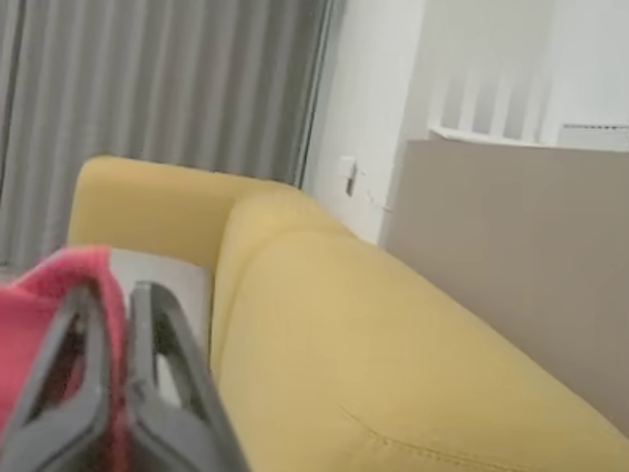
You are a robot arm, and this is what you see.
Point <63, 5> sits 363.6 cm from the camera.
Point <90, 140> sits 371.4 cm from the camera.
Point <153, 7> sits 368.7 cm from the camera.
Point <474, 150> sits 133.5 cm from the camera.
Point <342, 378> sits 67.5 cm from the camera.
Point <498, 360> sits 77.2 cm from the camera.
